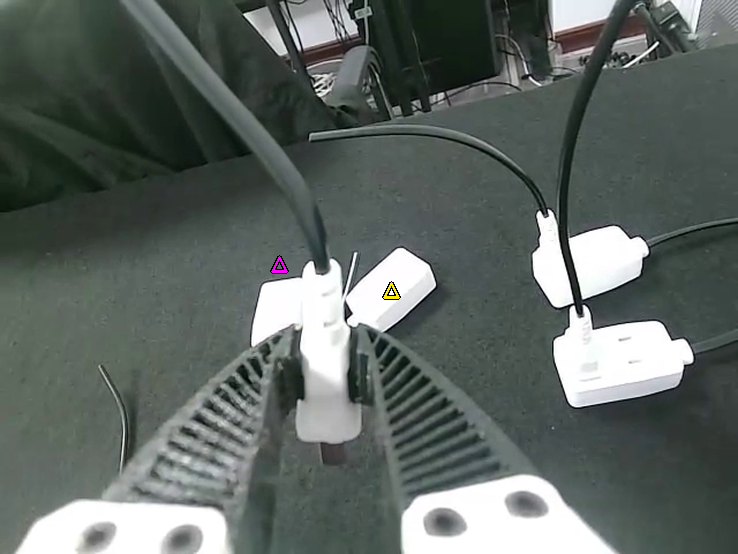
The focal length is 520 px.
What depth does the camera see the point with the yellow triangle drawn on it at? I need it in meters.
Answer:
0.296
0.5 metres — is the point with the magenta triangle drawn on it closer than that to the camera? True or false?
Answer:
true
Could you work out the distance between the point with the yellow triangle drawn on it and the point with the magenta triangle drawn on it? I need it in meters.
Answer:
0.107
